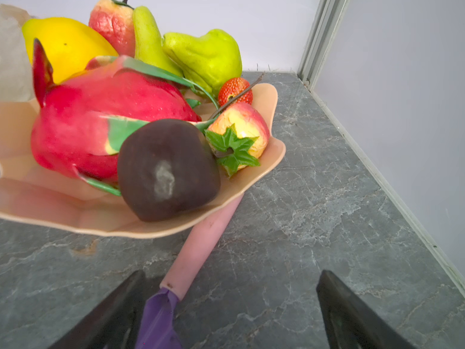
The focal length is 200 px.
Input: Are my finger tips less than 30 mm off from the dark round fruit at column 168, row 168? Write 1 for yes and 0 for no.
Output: 0
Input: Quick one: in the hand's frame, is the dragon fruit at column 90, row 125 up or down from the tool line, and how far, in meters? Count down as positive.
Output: -0.052
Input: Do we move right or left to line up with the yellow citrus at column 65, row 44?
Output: left
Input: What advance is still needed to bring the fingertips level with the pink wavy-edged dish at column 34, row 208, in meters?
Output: 0.037
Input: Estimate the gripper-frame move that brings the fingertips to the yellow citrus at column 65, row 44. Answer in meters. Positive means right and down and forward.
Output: (-0.138, -0.098, 0.136)
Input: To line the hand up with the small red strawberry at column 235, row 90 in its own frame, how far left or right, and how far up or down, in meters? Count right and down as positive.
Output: (0.007, -0.061)
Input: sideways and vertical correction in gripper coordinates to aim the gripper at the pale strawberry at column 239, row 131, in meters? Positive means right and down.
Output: (0.008, -0.043)
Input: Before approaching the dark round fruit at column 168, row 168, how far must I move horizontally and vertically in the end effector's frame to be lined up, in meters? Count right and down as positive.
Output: (-0.031, -0.040)
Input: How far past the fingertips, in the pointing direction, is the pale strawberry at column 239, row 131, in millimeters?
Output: 82
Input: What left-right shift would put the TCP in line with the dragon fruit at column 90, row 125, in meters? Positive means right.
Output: -0.090
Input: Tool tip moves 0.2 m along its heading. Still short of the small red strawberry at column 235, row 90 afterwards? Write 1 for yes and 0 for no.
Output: 0
